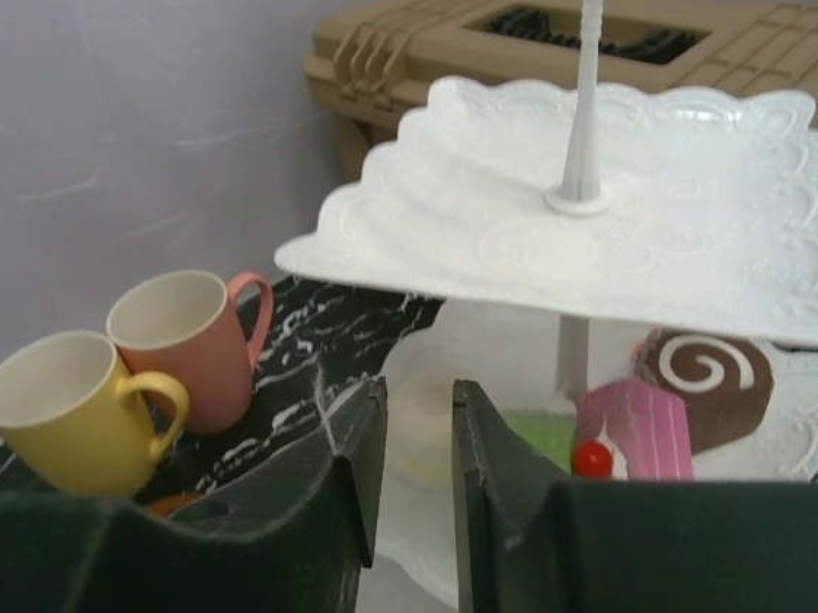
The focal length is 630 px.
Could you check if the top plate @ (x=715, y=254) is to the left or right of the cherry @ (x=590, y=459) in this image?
right

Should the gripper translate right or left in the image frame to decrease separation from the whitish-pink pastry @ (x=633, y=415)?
right

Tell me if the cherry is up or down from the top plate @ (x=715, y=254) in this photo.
down

